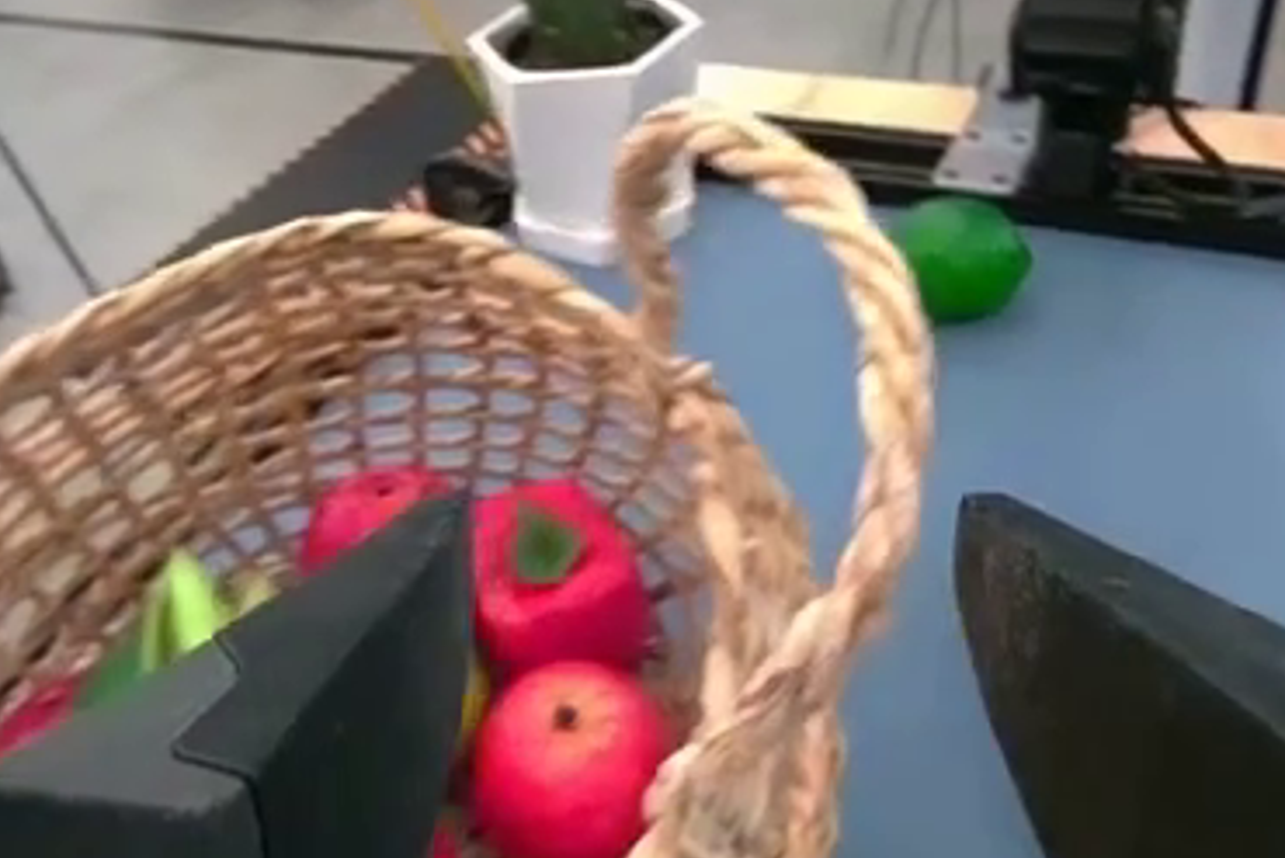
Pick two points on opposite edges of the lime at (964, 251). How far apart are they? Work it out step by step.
True size: about 7.0 cm
Edges: (942, 198), (991, 313)
Size in pixels = sqrt((991 - 942)^2 + (313 - 198)^2) = 125 px
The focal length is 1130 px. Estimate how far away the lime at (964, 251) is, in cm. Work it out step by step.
Depth = focal length * true size / size in pixels = 1130 * 7.0 / 125 = 63.3 cm
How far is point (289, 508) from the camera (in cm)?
49.3
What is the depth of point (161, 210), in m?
2.737
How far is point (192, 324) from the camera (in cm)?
37.6
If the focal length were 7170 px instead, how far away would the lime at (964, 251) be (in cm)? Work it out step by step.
Depth = focal length * true size / size in pixels = 7170 * 7.0 / 125 = 401.5 cm
